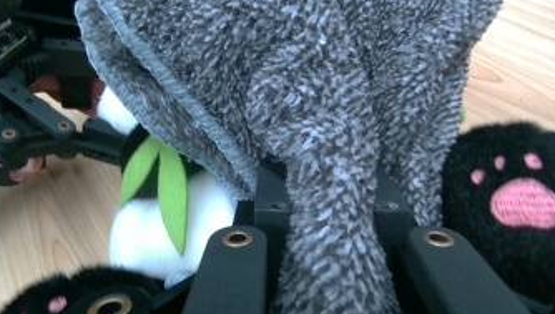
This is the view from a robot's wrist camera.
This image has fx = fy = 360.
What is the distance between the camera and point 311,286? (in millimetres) Roughly 66 mm.
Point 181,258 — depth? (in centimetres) About 13.6 cm from the camera.
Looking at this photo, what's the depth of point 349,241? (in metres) The camera is 0.070 m from point 349,241.
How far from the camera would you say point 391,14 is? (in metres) About 0.113 m from the camera.
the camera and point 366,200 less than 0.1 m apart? Yes.
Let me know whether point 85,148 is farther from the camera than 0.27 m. No.
